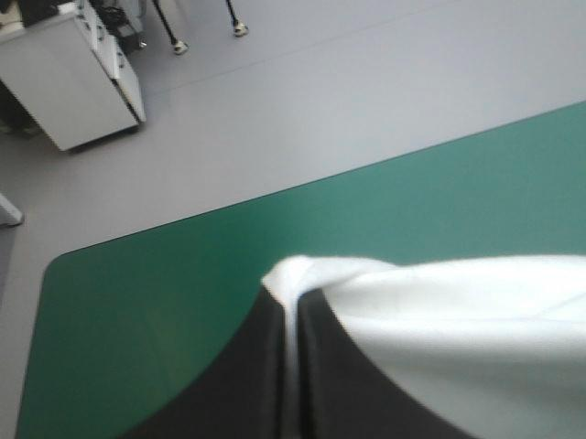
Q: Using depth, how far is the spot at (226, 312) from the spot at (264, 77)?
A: 1.72 m
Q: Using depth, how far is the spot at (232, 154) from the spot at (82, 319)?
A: 1.29 m
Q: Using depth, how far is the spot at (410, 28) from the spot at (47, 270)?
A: 1.94 m
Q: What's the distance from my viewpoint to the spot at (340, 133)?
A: 1.77 m
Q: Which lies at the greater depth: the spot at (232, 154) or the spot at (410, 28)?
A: the spot at (410, 28)
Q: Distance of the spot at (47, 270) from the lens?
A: 0.67 m
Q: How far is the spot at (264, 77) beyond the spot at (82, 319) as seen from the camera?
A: 1.53 m
